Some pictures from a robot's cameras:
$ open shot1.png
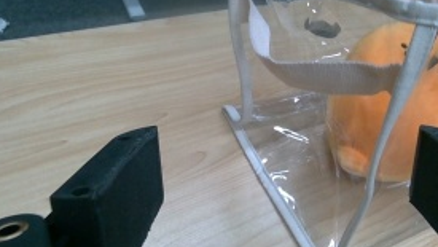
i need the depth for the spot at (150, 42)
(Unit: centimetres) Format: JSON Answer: {"value_cm": 45}
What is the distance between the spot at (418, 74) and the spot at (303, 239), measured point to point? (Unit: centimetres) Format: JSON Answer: {"value_cm": 18}
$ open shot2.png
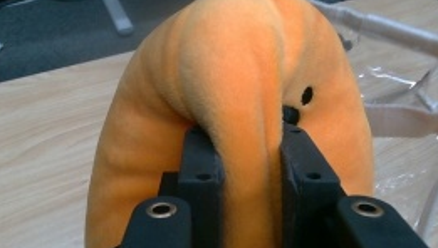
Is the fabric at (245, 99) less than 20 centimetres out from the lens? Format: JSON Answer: {"value": true}
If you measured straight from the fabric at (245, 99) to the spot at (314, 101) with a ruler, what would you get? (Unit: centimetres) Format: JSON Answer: {"value_cm": 4}
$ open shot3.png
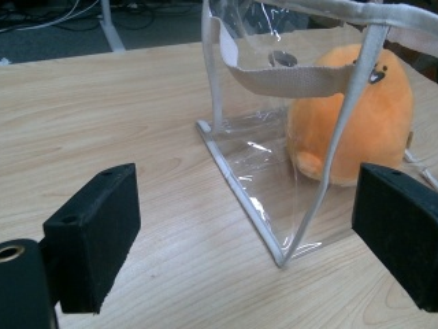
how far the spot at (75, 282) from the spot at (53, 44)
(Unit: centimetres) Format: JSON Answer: {"value_cm": 179}
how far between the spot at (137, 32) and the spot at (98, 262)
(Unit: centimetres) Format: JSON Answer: {"value_cm": 188}
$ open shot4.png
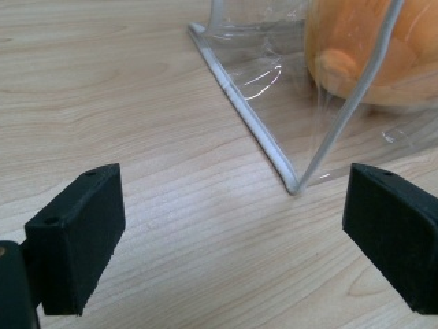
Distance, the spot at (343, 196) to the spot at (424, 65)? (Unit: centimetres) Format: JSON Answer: {"value_cm": 11}
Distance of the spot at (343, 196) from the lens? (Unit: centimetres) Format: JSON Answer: {"value_cm": 22}
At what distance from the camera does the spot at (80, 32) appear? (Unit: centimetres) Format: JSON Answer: {"value_cm": 26}
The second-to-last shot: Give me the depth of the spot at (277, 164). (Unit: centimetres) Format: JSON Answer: {"value_cm": 35}
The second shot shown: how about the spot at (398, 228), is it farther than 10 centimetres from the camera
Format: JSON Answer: {"value": false}
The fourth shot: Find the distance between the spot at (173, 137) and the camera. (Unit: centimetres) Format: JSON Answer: {"value_cm": 22}
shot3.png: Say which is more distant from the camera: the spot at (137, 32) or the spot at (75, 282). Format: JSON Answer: {"value": "spot at (137, 32)"}
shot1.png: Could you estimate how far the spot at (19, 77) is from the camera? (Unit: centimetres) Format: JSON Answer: {"value_cm": 39}
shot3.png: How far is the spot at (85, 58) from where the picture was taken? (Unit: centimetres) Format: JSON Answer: {"value_cm": 43}
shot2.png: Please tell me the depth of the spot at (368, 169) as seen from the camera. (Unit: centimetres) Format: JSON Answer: {"value_cm": 13}
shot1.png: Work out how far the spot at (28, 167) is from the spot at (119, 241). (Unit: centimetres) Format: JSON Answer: {"value_cm": 28}
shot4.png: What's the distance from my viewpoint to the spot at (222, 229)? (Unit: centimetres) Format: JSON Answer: {"value_cm": 19}
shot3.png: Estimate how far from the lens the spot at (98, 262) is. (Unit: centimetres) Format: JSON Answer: {"value_cm": 7}
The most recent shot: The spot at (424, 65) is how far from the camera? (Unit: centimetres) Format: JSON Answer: {"value_cm": 22}
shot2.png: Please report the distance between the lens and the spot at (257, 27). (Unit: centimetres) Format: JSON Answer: {"value_cm": 10}
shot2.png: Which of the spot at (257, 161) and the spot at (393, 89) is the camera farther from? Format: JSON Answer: {"value": "spot at (393, 89)"}
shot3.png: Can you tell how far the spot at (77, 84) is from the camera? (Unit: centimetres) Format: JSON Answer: {"value_cm": 39}
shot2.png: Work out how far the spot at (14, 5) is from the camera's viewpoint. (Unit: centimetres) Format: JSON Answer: {"value_cm": 165}
